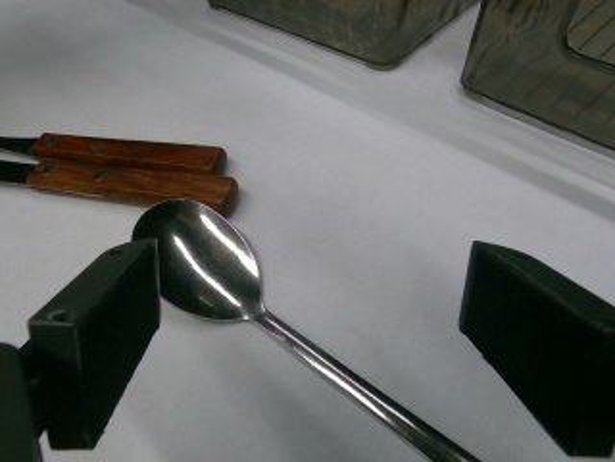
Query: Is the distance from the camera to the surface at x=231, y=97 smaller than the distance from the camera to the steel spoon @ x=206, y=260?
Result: no
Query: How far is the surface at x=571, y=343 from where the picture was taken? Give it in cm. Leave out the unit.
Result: 6.9
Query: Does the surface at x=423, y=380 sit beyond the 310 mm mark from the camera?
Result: no
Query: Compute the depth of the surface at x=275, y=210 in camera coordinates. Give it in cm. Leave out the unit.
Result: 16.4
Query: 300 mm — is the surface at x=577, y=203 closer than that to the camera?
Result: yes
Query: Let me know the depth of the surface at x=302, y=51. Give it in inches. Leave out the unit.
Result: 9.1
